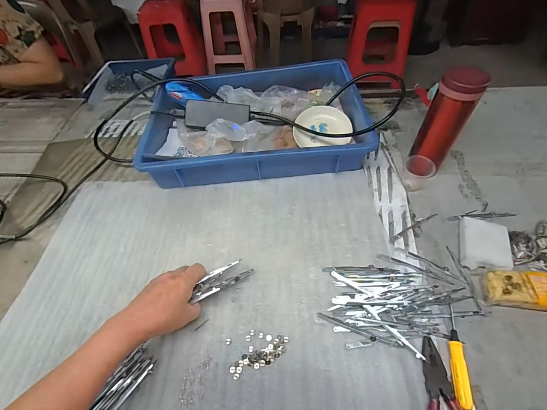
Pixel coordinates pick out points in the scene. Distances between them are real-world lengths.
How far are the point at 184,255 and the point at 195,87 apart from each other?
0.376 meters

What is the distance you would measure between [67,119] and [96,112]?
6.7 centimetres

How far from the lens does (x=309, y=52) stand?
1655mm

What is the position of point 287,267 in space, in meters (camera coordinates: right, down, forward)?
(0.022, 0.097, 0.433)

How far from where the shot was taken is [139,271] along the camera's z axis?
1.462 ft

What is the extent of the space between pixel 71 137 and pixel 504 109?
101.0 centimetres

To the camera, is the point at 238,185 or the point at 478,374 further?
the point at 238,185

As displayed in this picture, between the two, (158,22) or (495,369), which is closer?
(495,369)

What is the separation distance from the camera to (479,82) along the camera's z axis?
1.270 feet

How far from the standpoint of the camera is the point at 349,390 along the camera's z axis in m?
0.330

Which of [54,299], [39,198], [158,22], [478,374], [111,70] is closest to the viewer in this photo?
[478,374]

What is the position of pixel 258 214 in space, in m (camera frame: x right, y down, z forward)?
(-0.026, 0.016, 0.498)

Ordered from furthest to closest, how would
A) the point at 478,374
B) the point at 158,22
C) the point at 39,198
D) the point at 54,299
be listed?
the point at 158,22 → the point at 39,198 → the point at 54,299 → the point at 478,374

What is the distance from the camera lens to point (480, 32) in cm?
179.6

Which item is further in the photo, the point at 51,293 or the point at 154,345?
the point at 51,293

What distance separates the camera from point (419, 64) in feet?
6.738

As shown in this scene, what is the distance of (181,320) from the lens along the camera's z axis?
35.2cm

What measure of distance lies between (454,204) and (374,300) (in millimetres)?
245

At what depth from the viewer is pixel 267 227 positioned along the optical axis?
48.1 cm

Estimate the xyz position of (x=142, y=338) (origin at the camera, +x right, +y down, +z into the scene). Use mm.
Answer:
(-145, 147, 306)

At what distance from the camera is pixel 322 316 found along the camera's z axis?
1.260ft

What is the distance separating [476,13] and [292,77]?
183.9 centimetres

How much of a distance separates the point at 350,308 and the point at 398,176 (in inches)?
10.74
